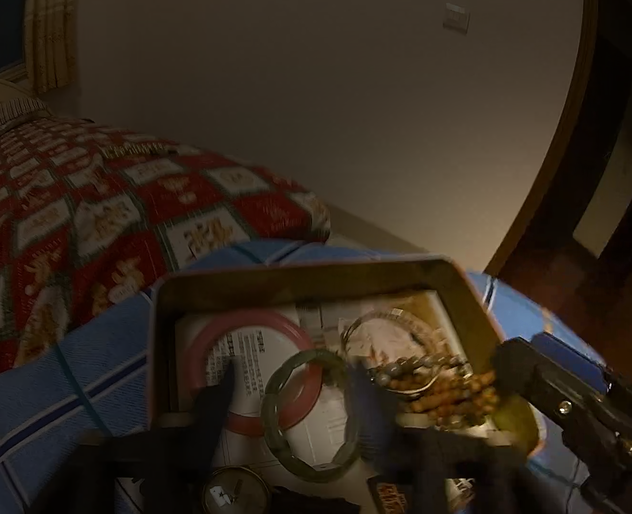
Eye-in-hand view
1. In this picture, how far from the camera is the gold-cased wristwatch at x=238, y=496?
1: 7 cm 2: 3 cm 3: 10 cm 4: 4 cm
3
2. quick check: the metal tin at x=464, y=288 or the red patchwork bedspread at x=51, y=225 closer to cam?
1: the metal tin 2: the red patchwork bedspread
1
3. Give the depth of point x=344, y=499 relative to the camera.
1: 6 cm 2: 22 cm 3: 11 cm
3
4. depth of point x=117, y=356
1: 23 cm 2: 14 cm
2
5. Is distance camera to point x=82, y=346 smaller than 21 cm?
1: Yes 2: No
1
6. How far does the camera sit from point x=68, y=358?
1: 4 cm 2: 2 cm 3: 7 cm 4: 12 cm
4
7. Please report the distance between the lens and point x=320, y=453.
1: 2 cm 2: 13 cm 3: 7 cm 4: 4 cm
2
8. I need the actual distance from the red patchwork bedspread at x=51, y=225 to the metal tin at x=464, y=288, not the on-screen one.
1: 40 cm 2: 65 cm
1
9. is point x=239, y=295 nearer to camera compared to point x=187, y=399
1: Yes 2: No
2
